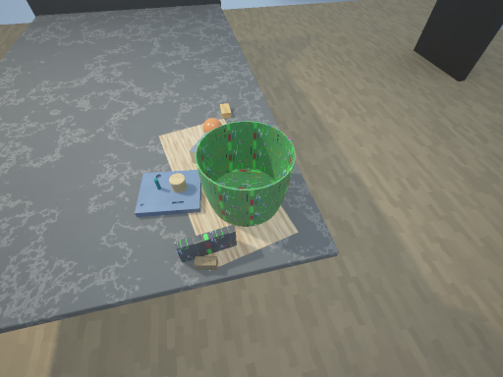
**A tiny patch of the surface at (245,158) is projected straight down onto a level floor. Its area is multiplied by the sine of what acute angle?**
8°.

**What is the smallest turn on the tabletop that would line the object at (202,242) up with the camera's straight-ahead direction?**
70°.

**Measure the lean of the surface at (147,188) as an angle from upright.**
90°.

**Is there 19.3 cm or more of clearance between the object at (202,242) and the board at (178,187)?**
Nope.

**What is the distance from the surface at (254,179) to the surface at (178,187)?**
22.3 cm.

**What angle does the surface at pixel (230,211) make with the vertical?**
6°.

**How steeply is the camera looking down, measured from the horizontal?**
51°.

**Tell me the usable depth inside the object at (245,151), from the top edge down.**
16.5 cm.

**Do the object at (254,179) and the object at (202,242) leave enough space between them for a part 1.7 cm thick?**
Yep.

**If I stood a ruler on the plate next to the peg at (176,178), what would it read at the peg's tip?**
3.7 cm.

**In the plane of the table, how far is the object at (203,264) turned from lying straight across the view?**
0°.

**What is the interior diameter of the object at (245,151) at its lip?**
23.0 cm.

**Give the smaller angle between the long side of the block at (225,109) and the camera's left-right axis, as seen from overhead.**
79°.

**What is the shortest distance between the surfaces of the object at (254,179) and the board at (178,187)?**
2.2 cm.

